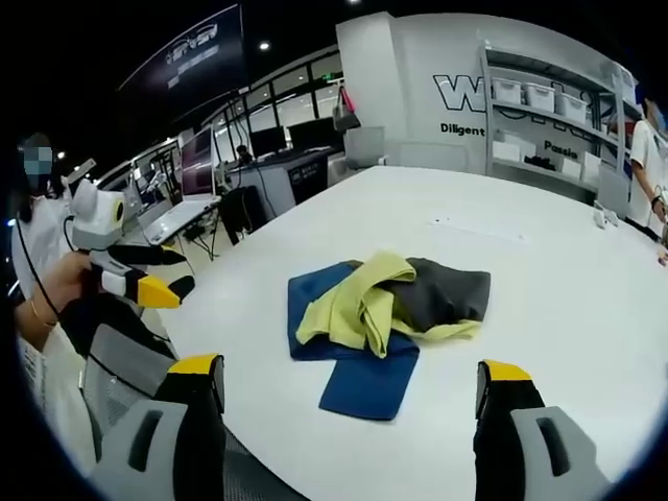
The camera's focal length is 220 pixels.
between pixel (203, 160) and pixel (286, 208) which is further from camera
Ranking pixel (203, 160) and pixel (286, 208) by depth, the farther comes out as pixel (286, 208).
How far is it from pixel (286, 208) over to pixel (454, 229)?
The vector from pixel (286, 208) to pixel (454, 229) has a length of 81.5 inches.
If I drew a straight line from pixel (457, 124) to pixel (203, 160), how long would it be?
The vector from pixel (457, 124) to pixel (203, 160) has a length of 100.9 inches.
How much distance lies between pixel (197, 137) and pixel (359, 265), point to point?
As the crow flies, pixel (197, 137) to pixel (359, 265) is 27.3 inches.
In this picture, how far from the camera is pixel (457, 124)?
Looking through the camera, pixel (457, 124) is about 76.5 inches away.
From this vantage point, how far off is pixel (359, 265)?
Relative to the camera, pixel (359, 265) sits at a depth of 16.2 inches.
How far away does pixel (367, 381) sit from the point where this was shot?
The depth at pixel (367, 381) is 9.1 inches.
